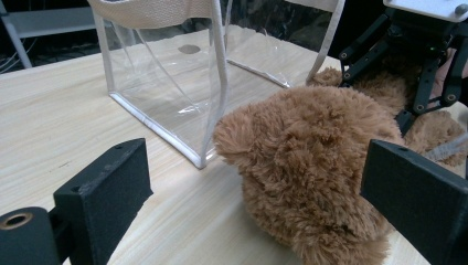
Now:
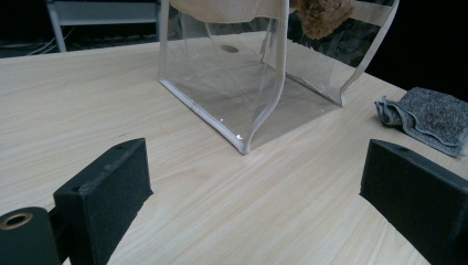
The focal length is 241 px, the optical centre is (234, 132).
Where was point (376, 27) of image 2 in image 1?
[329, 13]
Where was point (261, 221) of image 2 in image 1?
[216, 244]
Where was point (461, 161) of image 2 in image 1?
hidden
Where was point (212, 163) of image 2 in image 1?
[165, 184]
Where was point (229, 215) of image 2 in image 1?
[181, 243]
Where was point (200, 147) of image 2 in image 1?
[152, 166]
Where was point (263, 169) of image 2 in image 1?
[221, 182]
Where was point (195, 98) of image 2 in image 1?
[150, 110]
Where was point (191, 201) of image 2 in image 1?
[139, 232]
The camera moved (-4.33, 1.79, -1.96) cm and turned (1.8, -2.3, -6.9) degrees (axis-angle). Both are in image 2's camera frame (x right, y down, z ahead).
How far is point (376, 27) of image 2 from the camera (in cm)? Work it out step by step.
Match in image 1: (329, 13)
Lens distortion: small
With the camera's turn undone = (329, 13) rotated by (-1.8, 2.3, 6.9) degrees = (352, 33)
Disparity in x = 352 − 376 = -24 px
Pixels from centre = 352 − 234 = 118 px
Depth = (focal length × move right − pixels from centre × move ahead) ÷ disparity = (241 × (-4.33) − 118 × (-1.96)) ÷ (-24) = (-1043.53 − (-231.28)) ÷ (-24) = -812.25 ÷ (-24) = 33.8 cm
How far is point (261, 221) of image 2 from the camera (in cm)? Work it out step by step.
Match in image 1: (216, 244)
Lens distortion: small
With the camera's turn undone = (216, 244) rotated by (-1.8, 2.3, 6.9) degrees = (212, 250)
Disparity in x = 212 − 261 = -49 px
Pixels from centre = 212 − 234 = -22 px
Depth = (focal length × move right − pixels from centre × move ahead) ÷ disparity = (241 × (-4.33) − (-22) × (-1.96)) ÷ (-49) = (-1043.53 − 43.12) ÷ (-49) = -1086.65 ÷ (-49) = 22.2 cm
